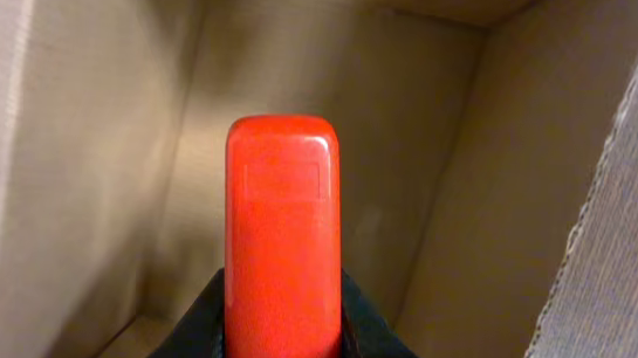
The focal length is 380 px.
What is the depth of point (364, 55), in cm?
17.7
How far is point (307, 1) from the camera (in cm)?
17.8
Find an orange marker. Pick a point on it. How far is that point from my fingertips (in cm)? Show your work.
Where the fingertips would meet: at (282, 286), depth ~ 9.5 cm
Orange marker: at (281, 146), depth ~ 6.7 cm
Ahead = object depth - fingertip depth = 6.7 - 9.5 = -2.8 cm
Right of the fingertips ~ 0.0 cm
Down from the fingertips ~ -3.5 cm
Straight-line distance = sqrt(ahead**2 + right**2 + down**2) = sqrt((-2.8)**2 + 0.0**2 + (-3.5)**2) = 4.5 cm
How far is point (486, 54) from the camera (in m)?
0.166
